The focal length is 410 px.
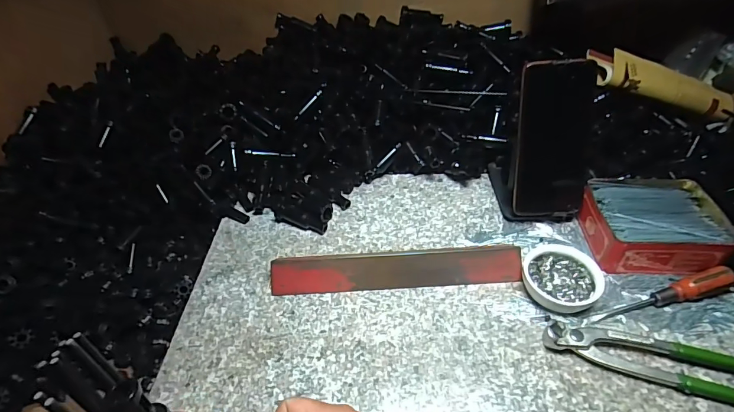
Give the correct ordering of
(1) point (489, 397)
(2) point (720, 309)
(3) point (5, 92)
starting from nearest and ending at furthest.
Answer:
1. (1) point (489, 397)
2. (2) point (720, 309)
3. (3) point (5, 92)

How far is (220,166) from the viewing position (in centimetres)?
53.8

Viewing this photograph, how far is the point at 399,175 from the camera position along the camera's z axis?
1.858 ft

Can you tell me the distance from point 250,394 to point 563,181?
397 mm

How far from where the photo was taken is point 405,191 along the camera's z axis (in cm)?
54.2

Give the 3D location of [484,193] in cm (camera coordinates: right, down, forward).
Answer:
(15.4, -1.7, 53.3)

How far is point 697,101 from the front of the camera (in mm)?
581

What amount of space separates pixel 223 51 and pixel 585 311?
0.682 metres

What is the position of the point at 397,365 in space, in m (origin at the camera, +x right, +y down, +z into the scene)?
(0.027, 0.144, 0.366)

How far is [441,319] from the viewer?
39.8 cm

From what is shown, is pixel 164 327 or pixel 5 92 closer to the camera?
pixel 164 327

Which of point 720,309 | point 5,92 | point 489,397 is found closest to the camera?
point 489,397

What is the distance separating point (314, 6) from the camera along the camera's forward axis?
673 millimetres

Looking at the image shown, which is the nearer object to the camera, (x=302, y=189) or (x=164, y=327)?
(x=164, y=327)

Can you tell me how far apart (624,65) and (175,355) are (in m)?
0.652

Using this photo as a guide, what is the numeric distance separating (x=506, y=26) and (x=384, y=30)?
19.2cm

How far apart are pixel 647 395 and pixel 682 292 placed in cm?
11.5

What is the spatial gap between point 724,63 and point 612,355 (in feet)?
1.733

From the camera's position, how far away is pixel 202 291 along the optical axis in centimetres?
43.3

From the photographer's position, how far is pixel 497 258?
0.431 meters

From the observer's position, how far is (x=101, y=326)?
40.7 centimetres

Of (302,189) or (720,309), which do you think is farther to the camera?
(302,189)

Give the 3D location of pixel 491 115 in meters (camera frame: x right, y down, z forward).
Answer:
(0.171, -0.124, 0.558)
